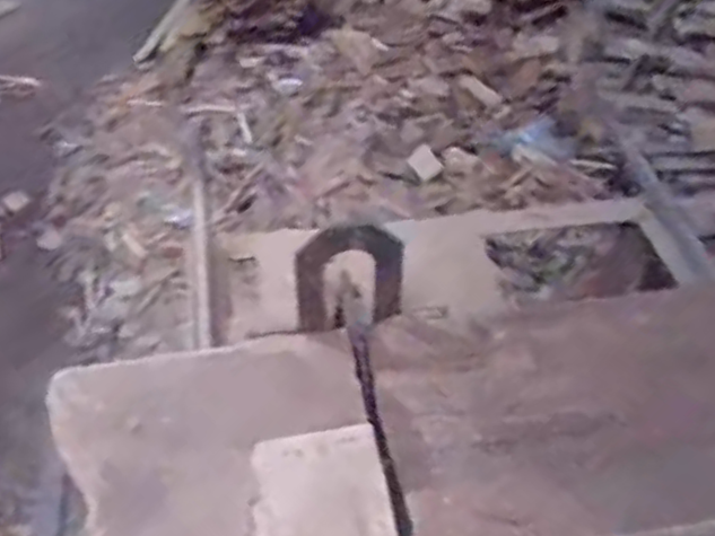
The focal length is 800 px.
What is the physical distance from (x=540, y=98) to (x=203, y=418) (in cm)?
166.4

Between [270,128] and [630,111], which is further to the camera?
[270,128]

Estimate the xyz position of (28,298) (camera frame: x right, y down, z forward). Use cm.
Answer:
(-88.5, 8.2, 214.8)

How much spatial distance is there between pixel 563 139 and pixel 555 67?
0.795 feet

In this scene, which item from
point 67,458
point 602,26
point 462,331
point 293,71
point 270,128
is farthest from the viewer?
point 293,71

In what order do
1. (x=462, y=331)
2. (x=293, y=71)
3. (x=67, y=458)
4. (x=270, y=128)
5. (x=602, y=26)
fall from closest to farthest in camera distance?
1. (x=67, y=458)
2. (x=462, y=331)
3. (x=602, y=26)
4. (x=270, y=128)
5. (x=293, y=71)

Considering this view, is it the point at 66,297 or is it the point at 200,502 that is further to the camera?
the point at 66,297

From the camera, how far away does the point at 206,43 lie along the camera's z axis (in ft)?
9.107

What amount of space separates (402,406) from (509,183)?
1396 mm

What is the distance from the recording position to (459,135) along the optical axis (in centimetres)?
232.1

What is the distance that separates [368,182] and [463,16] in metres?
0.747

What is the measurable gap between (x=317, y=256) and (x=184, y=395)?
25.1 cm

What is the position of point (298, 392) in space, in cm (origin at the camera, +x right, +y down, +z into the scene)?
(-7.8, 16.4, 105.4)

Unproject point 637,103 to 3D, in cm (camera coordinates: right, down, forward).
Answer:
(66.5, -39.1, 190.6)

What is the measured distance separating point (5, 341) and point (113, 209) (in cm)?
58.5

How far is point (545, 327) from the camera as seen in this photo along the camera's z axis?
118.3 cm

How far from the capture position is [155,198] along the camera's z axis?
2.487m

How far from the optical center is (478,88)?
247.0 cm

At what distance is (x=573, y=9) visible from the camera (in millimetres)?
2285

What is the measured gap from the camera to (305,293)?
1075 millimetres

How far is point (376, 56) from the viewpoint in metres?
2.593

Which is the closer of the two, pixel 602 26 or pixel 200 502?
pixel 200 502

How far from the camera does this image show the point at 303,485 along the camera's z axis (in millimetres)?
953
